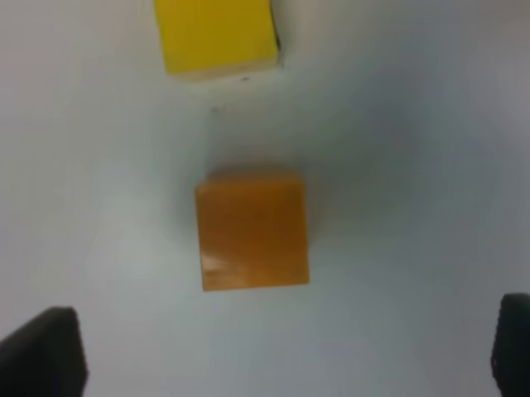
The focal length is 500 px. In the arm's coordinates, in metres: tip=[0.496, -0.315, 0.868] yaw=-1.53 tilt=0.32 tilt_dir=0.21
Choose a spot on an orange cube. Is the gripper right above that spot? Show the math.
Orange cube: pixel (251, 215)
Going straight down, the gripper lands at: (277, 265)
Offset right in the picture ~ -0.010 m
Offset up in the picture ~ 0.018 m
Picture right, in the arm's axes = (cos(yaw), sin(yaw)) = (cos(-1.53), sin(-1.53)) = (0.041, -0.999)
Picture up, in the arm's axes = (-sin(yaw), cos(yaw)) = (0.999, 0.041)
Move = offset right * picture right + offset up * picture up = -0.010 * (0.041, -0.999) + 0.018 * (0.999, 0.041) = (0.018, 0.011) m
Goal = tip + move = (0.496, -0.315) + (0.018, 0.011) = (0.514, -0.304) m
Length of the move = sqrt(0.018**2 + 0.011**2) = 0.021 m
Lined up (within 0.02 m)? 0.021 >= 0.02, so no
